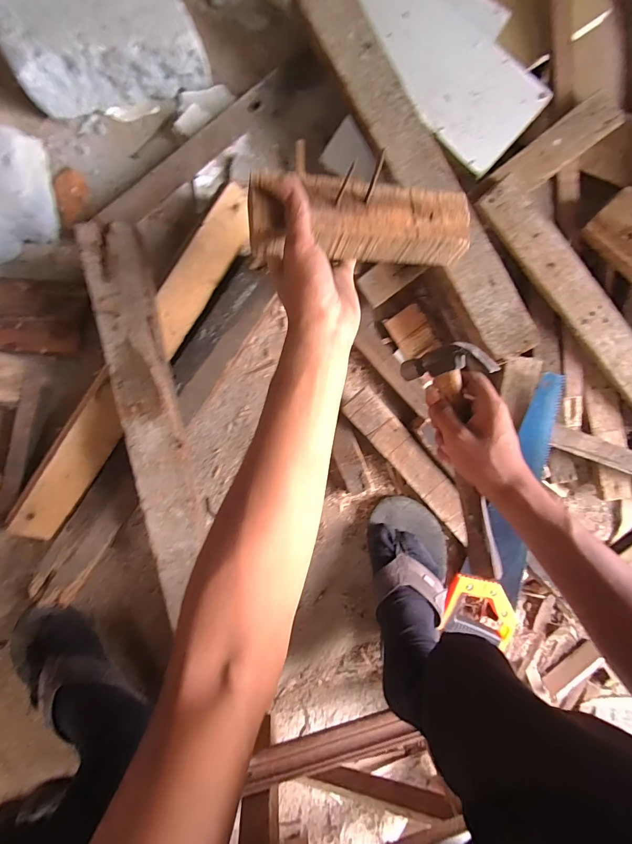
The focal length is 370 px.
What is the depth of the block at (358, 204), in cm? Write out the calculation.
Edge pixels: (248, 201), (468, 206)
Physical size ≈ 20.0 cm
Size in the image = √((468 - 248)² + (206 - 201)²) = 220 px
Distance = focal length · physical size / size in the image = 370 · 20.0 / 220 = 33.6 cm
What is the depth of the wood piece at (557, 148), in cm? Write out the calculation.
Edge pixels: (474, 203), (609, 99)
Physical size ≈ 21.1 cm
Size in the image = √((609 - 474)² + (203 - 99)²) = 170 px
Distance = focal length · physical size / size in the image = 370 · 21.1 / 170 = 45.9 cm
